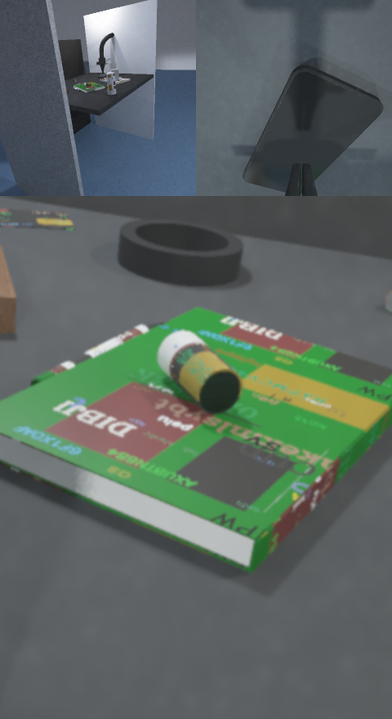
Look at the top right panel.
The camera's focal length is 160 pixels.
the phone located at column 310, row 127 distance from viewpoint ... 126 mm
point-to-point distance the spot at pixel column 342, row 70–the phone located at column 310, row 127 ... 51 mm
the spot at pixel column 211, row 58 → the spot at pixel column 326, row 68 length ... 78 mm
